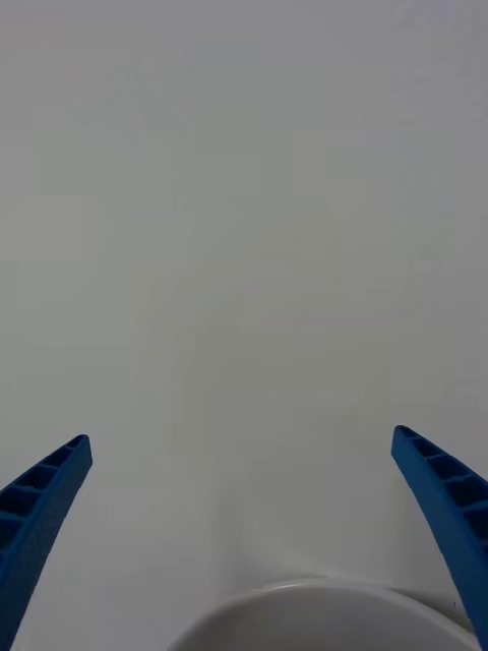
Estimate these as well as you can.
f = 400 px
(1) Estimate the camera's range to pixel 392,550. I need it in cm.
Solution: Maybe 20.2 centimetres.
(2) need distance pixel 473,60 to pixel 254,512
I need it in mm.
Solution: Around 251 millimetres, point to point.
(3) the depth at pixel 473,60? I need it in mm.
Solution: Roughly 178 millimetres from the viewpoint.
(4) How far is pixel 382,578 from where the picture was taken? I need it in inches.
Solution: Somewhere near 8.1 inches.
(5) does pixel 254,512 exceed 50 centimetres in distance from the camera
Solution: nope
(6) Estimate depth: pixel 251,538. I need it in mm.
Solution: It's about 229 millimetres away.
